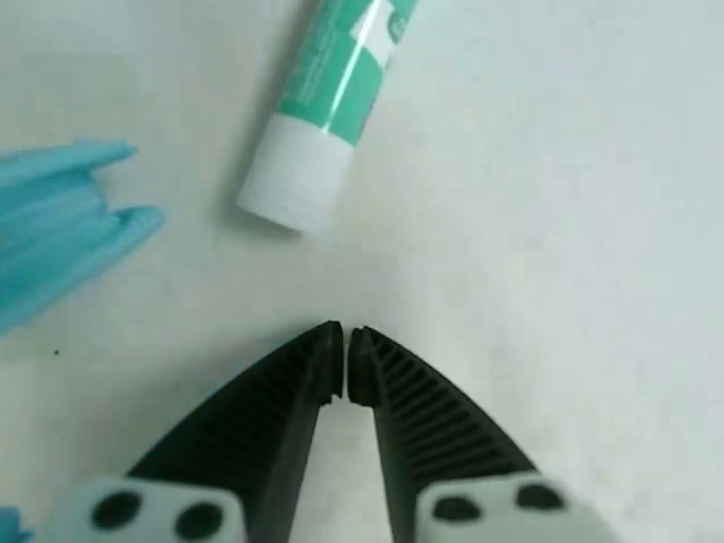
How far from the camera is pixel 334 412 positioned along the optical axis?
0.139 metres

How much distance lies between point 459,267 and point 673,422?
0.223 feet

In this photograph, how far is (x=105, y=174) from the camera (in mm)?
143

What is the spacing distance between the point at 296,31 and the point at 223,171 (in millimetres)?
44

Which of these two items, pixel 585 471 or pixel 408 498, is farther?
pixel 585 471

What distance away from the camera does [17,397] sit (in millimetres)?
142

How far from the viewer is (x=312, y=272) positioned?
14.1 cm

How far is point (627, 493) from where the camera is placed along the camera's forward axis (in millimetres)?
134

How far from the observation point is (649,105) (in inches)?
5.33

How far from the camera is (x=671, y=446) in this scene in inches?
5.23

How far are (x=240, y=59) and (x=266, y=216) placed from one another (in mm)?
45

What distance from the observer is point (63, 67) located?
0.468 feet

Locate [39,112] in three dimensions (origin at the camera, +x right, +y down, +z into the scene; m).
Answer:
(-0.094, -0.045, 0.143)

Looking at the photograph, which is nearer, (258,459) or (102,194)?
(258,459)

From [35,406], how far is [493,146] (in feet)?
0.477

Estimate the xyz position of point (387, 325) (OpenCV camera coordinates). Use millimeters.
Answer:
(4, 15, 141)

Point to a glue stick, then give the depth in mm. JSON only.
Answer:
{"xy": [329, 102], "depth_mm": 133}
